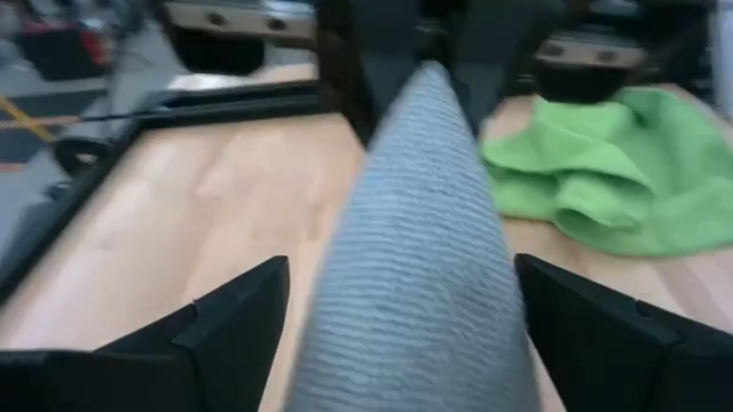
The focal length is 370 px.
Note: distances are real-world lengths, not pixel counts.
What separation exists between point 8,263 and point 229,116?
0.289 meters

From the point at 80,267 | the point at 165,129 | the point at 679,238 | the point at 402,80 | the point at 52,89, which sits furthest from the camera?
the point at 52,89

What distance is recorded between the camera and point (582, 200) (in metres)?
0.299

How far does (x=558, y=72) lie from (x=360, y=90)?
97 mm

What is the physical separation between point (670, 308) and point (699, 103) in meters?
0.327

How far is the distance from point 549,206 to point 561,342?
274mm

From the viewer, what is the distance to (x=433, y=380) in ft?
0.247

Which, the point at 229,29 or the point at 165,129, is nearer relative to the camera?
the point at 229,29

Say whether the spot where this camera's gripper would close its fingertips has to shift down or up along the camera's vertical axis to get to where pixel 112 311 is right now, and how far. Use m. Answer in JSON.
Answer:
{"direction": "down", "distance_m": 0.066}

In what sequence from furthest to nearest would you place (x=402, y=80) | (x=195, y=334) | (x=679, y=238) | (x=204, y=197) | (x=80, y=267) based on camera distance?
1. (x=204, y=197)
2. (x=80, y=267)
3. (x=679, y=238)
4. (x=402, y=80)
5. (x=195, y=334)

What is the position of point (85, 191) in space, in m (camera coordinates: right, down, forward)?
(-0.322, -0.020, 0.416)

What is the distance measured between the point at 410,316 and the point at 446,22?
98 mm

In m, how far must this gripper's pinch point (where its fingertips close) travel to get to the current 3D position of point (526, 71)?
0.079

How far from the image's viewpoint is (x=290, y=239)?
0.344 metres

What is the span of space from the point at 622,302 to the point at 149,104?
0.622m

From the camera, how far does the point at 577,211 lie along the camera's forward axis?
0.310 meters

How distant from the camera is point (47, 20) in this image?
2964 mm

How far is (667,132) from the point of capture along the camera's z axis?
0.360 metres

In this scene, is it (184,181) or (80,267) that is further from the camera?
(184,181)

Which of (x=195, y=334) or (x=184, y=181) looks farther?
(x=184, y=181)

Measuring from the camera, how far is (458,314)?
0.079 metres

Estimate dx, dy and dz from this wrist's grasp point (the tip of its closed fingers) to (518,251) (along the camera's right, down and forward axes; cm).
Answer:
(11.4, 1.6, 19.8)

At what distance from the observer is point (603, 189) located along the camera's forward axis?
1.000 feet

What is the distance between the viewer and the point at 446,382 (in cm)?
7.6

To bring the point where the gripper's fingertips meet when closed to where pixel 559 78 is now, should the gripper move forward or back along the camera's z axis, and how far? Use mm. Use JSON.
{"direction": "forward", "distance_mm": 52}

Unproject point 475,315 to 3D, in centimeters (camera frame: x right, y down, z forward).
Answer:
(2.3, 2.3, 8.1)

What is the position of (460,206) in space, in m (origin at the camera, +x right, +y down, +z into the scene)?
(0.021, -0.001, 0.086)
